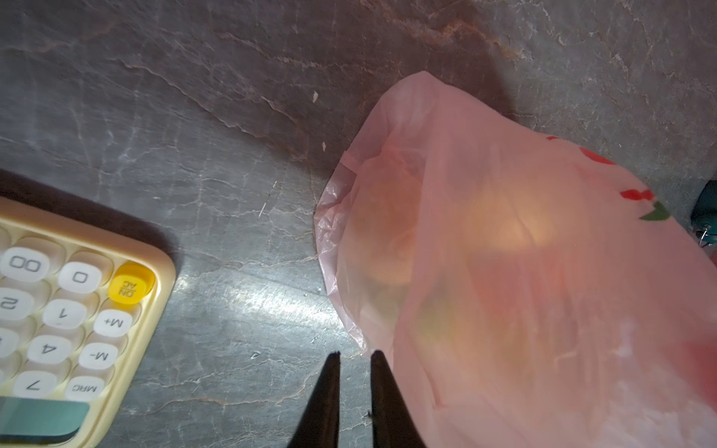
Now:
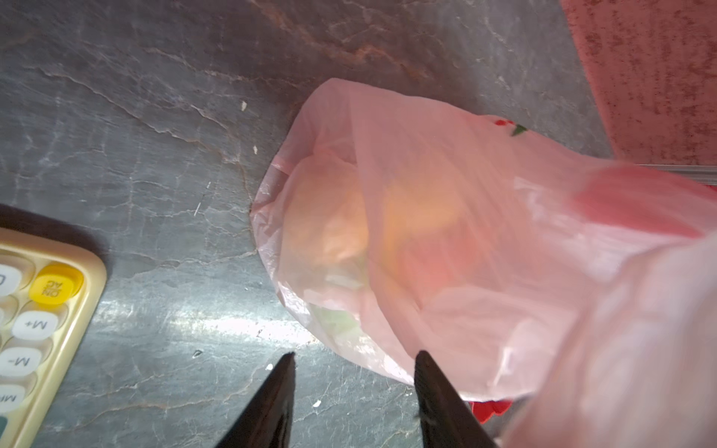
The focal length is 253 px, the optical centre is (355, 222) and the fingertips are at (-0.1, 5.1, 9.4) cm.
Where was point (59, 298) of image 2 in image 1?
[133, 298]
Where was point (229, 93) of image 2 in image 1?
[301, 82]
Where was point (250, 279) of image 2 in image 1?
[309, 285]
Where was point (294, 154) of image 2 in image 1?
[365, 151]
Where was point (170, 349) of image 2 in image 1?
[230, 349]
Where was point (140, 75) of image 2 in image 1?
[213, 64]
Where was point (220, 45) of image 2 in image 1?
[295, 27]
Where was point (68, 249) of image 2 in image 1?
[142, 249]
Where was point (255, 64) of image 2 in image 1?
[331, 48]
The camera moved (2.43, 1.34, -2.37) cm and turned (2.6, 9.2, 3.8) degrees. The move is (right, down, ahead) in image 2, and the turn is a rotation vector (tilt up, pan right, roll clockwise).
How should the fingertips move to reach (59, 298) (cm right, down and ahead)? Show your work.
In image 1: (133, 298)
Lens distortion: small
With the camera's turn undone = (133, 298) rotated by (-2.6, -9.2, -3.8) degrees = (51, 345)
Shift in y = 345 − 298 = 47 px
Pixels from centre = 345 − 222 = 123 px
Depth = (focal length × move down − pixels from centre × move ahead) / shift = (253 × 1.34 − 123 × (-2.37)) / 47 = (339.02 − (-291.51)) / 47 = 630.53 / 47 = 13.4 cm
Right of the camera ≈ -15.8 cm
Down from the camera ≈ 3.8 cm
Offset = (right, down, depth) − fingertips = (-15.8, 3.8, 13.4) − (-0.1, 5.1, 9.4) = (-15.7, -1.3, 4.0) cm
Between the fingers? no
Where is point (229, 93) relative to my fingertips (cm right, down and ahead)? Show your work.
In image 1: (301, 82)
Lens distortion: small
With the camera's turn undone = (301, 82) rotated by (-2.6, -9.2, -3.8) degrees = (249, 95)
Shift in x = 249 − 229 = 20 px
Pixels from centre = 249 − 355 = -106 px
Depth = (focal length × move right − pixels from centre × move ahead) / shift = (253 × 2.43 − (-106) × (-2.37)) / 20 = (614.79 − 251.22) / 20 = 363.57 / 20 = 18.2 cm
Right of the camera ≈ -9.1 cm
Down from the camera ≈ -8.7 cm
Offset = (right, down, depth) − fingertips = (-9.1, -8.7, 18.2) − (-0.1, 5.1, 9.4) = (-9.0, -13.8, 8.8) cm
Between the fingers? no
